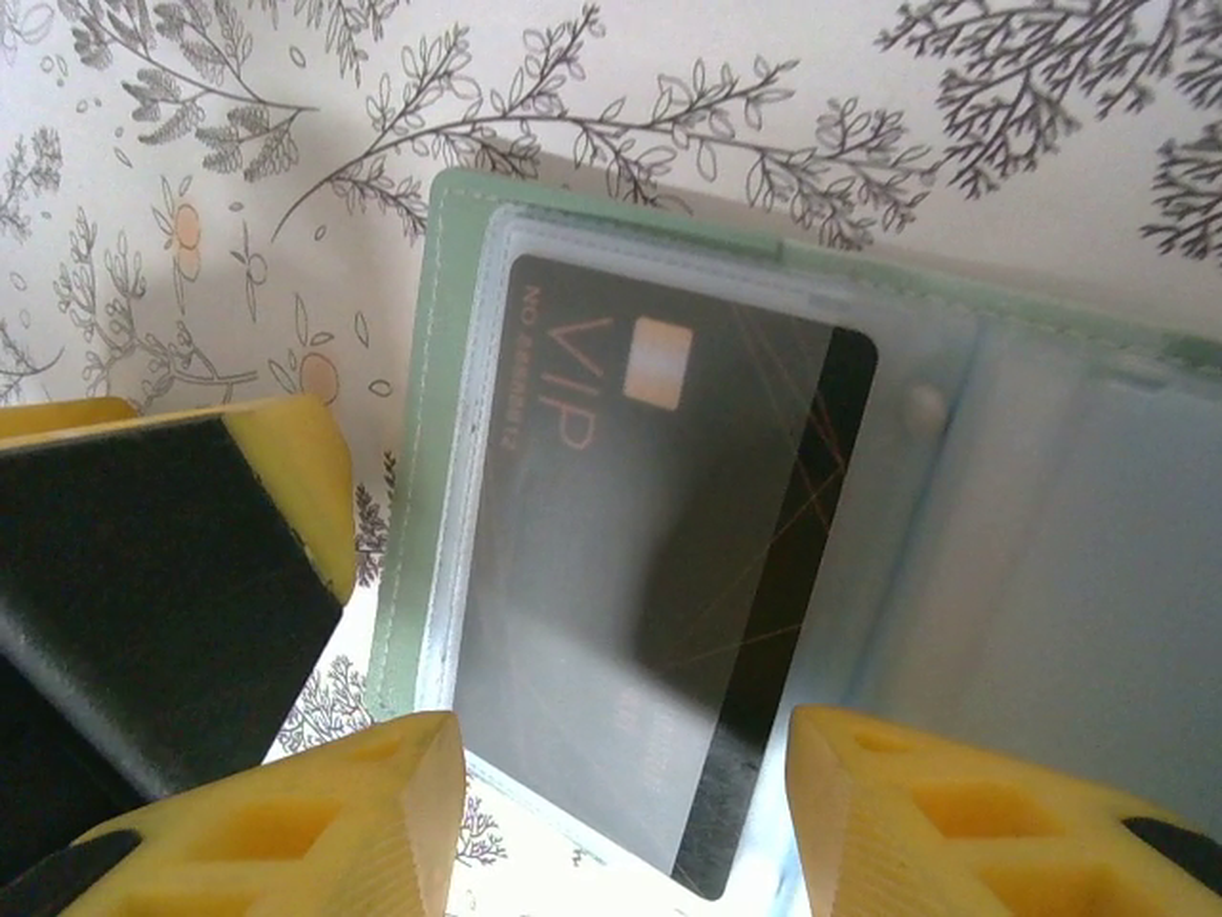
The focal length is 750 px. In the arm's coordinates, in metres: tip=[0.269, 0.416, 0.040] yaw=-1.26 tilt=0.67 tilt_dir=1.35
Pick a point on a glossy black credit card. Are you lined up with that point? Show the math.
Glossy black credit card: pixel (650, 554)
Where the gripper would land if it went straight down: (706, 681)
Gap right in the picture ≈ -0.010 m
Gap up in the picture ≈ 0.019 m
Picture right, in the arm's axes = (cos(yaw), sin(yaw)) = (cos(-1.26), sin(-1.26)) = (0.306, -0.952)
Picture up, in the arm's axes = (-sin(yaw), cos(yaw)) = (0.952, 0.306)
Move = gap right × picture right + gap up × picture up = -0.010 × (0.306, -0.952) + 0.019 × (0.952, 0.306) = (0.015, 0.015) m
New position = tip + move = (0.269, 0.416) + (0.015, 0.015) = (0.284, 0.431) m
Length of the move = √(0.015² + 0.015²) = 0.021 m
Lined up (within 0.02 m)? 0.021 ≥ 0.02, so no
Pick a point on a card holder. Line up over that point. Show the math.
Card holder: pixel (424, 383)
Where the gripper would land if it went straight down: (706, 681)
Gap right in the picture ≈ -0.058 m
Gap up in the picture ≈ 0.044 m
Picture right, in the arm's axes = (cos(yaw), sin(yaw)) = (cos(-1.26), sin(-1.26)) = (0.306, -0.952)
Picture up, in the arm's axes = (-sin(yaw), cos(yaw)) = (0.952, 0.306)
Move = gap right × picture right + gap up × picture up = -0.058 × (0.306, -0.952) + 0.044 × (0.952, 0.306) = (0.024, 0.069) m
New position = tip + move = (0.269, 0.416) + (0.024, 0.069) = (0.293, 0.485) m
Length of the move = √(0.024² + 0.069²) = 0.073 m
Lined up to begin with (within 0.02 m)? 0.073 ≥ 0.02, so no
